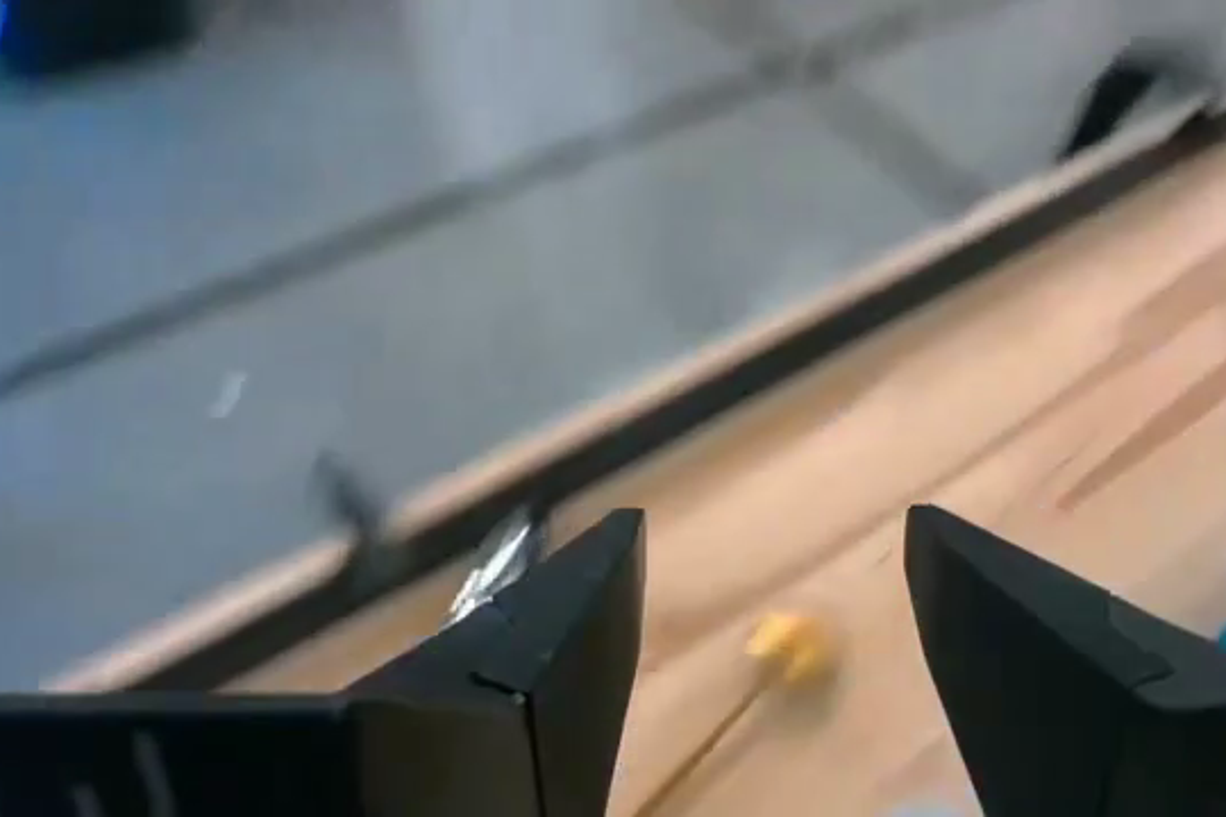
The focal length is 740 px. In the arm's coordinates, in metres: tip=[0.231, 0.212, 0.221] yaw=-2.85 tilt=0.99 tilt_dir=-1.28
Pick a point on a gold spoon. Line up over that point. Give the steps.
Gold spoon: pixel (777, 647)
Spot straight below the gripper: (747, 800)
Error right in the picture ≈ 0.014 m
Error up in the picture ≈ 0.058 m
Picture right, in the arm's axes = (cos(yaw), sin(yaw)) = (cos(-2.85), sin(-2.85)) = (-0.958, -0.287)
Picture up, in the arm's axes = (-sin(yaw), cos(yaw)) = (0.287, -0.958)
Move = error right · picture right + error up · picture up = 0.014 · (-0.958, -0.287) + 0.058 · (0.287, -0.958) = (0.003, -0.060) m
New position = tip + move = (0.231, 0.212) + (0.003, -0.060) = (0.234, 0.152) m
Distance to move = √(0.003² + (-0.060)²) = 0.060 m
Already lined up (within 0.02 m)? 0.060 ≥ 0.02, so no
